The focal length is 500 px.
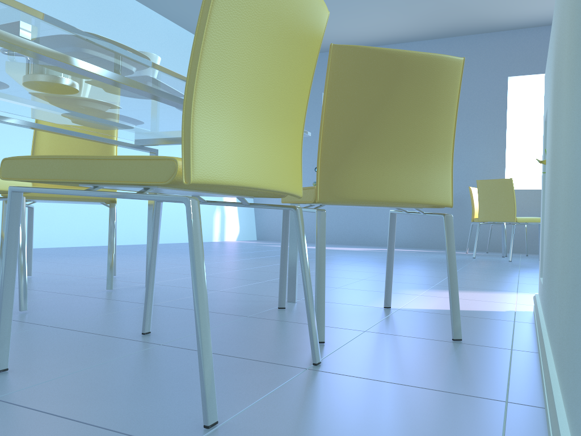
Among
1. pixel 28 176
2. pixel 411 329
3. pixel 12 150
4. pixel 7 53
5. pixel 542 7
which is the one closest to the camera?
pixel 28 176

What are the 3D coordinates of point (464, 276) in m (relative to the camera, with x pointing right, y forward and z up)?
(0.98, 2.83, -0.33)

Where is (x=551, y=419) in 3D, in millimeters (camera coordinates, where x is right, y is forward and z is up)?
(319, 616, -247)

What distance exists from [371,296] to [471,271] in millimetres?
1449

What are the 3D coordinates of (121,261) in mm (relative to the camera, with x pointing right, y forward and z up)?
(-1043, 3108, -268)

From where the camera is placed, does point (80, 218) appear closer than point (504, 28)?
Yes

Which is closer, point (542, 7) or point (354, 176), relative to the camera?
point (354, 176)

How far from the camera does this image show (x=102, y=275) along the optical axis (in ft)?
7.79

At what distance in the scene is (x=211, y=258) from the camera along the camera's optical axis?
3593 millimetres

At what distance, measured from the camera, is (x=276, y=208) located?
3.37 feet

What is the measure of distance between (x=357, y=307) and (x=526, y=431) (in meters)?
0.98

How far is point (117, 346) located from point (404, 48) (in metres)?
5.86

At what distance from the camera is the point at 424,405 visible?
0.79m

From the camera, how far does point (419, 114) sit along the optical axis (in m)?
1.23

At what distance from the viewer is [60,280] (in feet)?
7.04

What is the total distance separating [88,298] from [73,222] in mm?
2895

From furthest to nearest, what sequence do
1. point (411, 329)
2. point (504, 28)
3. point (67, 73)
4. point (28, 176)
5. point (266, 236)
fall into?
point (266, 236), point (504, 28), point (411, 329), point (67, 73), point (28, 176)

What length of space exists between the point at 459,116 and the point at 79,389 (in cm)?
575

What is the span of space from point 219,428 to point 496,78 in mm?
5889

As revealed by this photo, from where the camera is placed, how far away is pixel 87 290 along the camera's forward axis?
1.87m

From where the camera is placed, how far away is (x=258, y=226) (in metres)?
6.96

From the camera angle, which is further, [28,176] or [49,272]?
[49,272]

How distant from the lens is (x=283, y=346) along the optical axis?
1140mm
